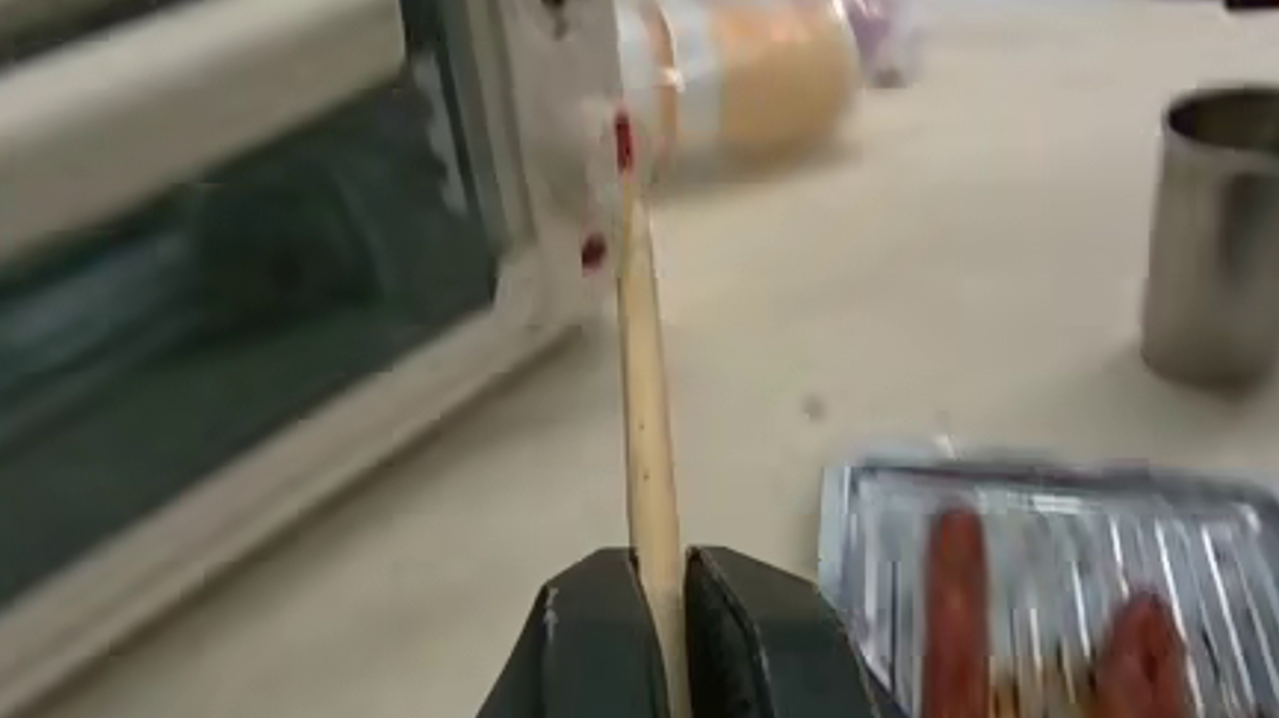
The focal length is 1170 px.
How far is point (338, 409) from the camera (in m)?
0.343
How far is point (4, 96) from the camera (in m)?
0.220
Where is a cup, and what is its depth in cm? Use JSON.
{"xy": [1230, 234], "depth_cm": 35.8}
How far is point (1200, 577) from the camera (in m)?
0.309
